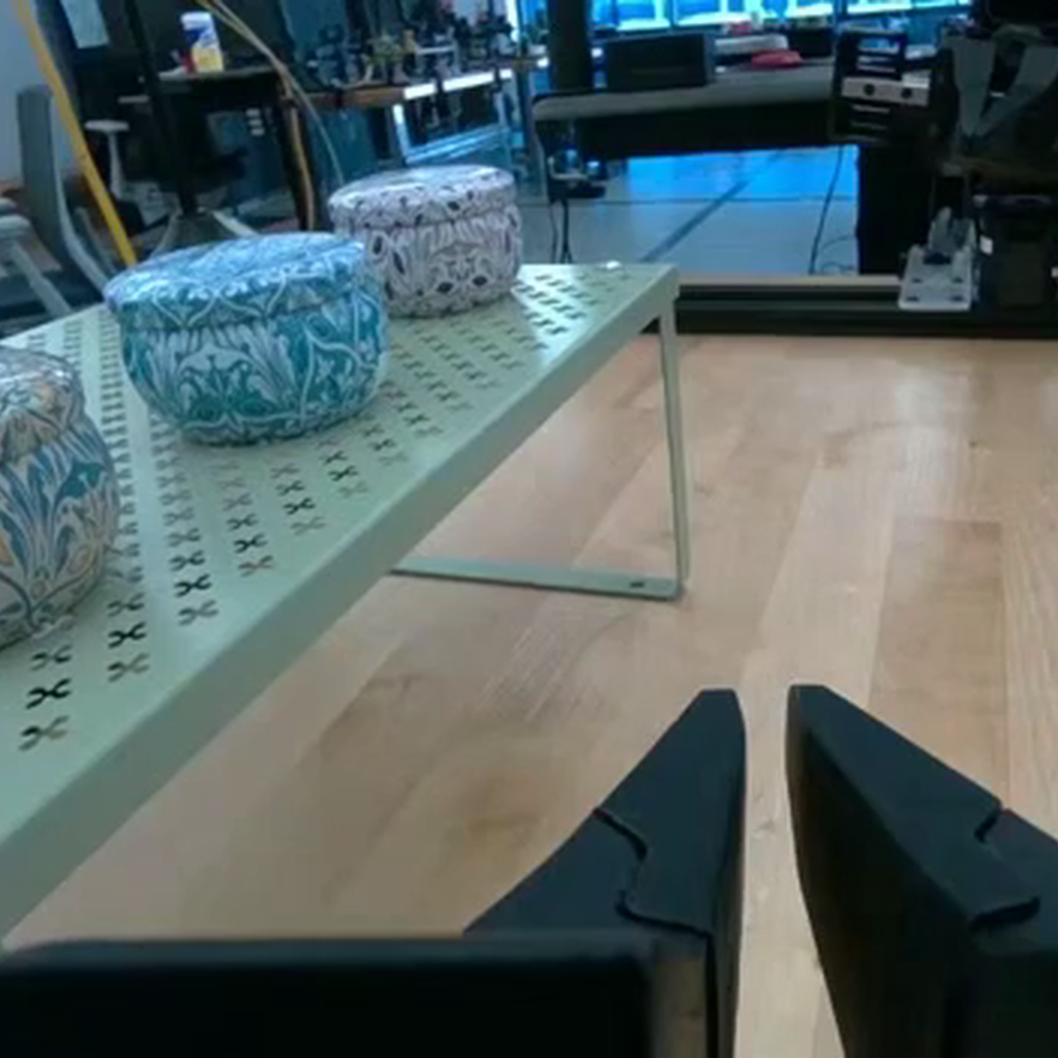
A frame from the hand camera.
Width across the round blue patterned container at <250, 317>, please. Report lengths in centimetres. 6.0 cm.
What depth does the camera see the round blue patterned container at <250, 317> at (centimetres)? 21.2 cm.
